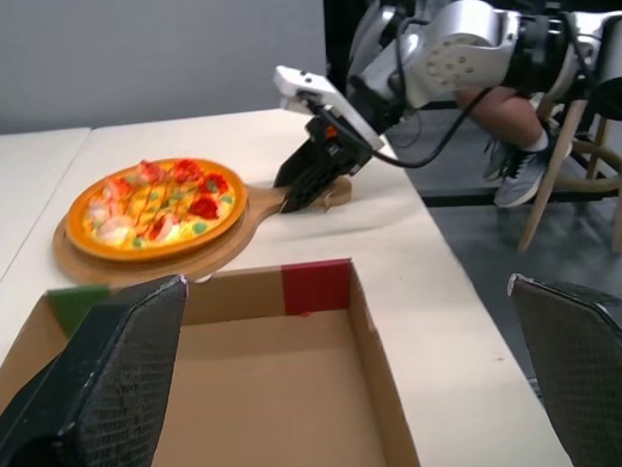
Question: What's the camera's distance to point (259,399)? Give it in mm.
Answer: 292mm

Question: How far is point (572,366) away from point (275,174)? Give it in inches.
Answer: 18.2in

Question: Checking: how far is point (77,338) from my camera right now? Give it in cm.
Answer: 6.7cm

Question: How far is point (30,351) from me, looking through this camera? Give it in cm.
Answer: 30.3cm

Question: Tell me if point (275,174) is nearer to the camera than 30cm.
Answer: no

